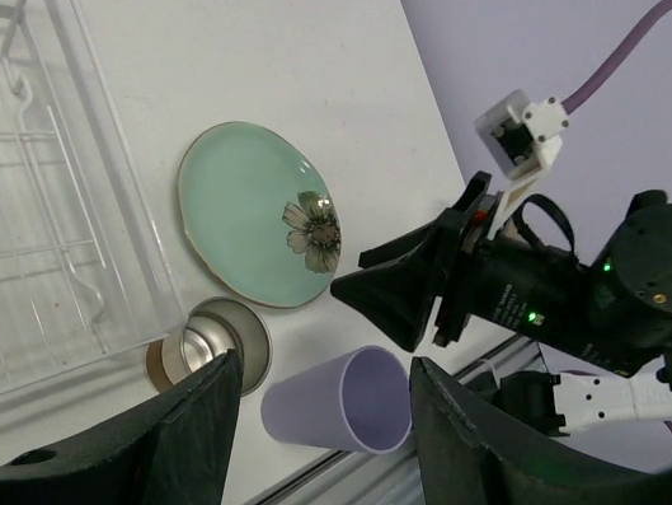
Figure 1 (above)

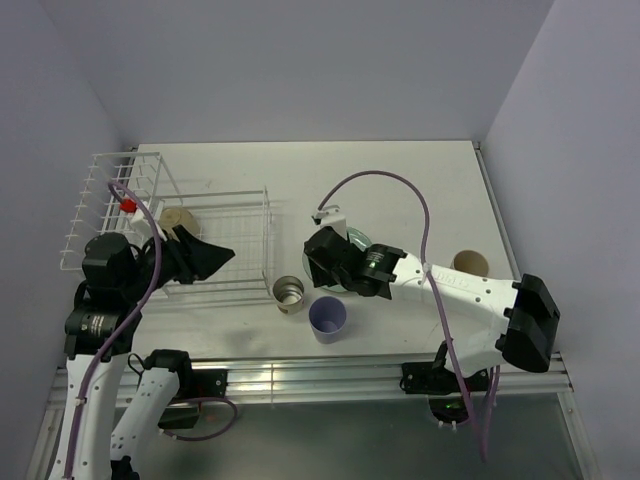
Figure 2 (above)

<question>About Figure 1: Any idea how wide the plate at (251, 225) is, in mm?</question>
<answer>Approx. 197 mm.</answer>
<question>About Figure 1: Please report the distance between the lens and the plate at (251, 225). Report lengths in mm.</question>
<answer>Approx. 510 mm.</answer>
